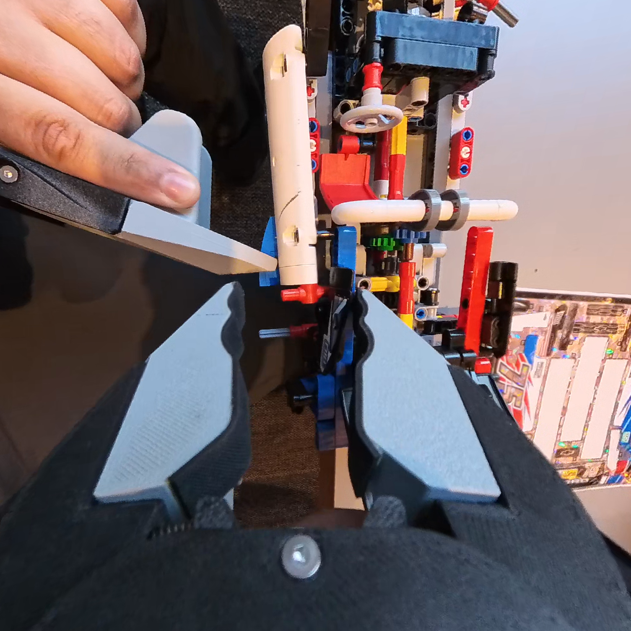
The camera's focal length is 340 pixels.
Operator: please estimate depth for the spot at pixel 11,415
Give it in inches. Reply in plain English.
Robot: Relative to the camera, the spot at pixel 11,415 sits at a depth of 9.5 in.
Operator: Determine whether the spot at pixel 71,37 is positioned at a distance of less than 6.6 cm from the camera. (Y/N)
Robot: N
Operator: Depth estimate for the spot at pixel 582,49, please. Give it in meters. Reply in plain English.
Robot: In this image, the depth of the spot at pixel 582,49 is roughly 0.207 m.
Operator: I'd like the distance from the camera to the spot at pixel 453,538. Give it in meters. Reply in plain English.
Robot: The distance from the camera to the spot at pixel 453,538 is 0.056 m.
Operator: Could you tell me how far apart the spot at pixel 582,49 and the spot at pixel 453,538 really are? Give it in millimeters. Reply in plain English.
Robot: The actual distance between the spot at pixel 582,49 and the spot at pixel 453,538 is close to 276 mm.
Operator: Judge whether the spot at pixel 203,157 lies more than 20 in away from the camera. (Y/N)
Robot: N
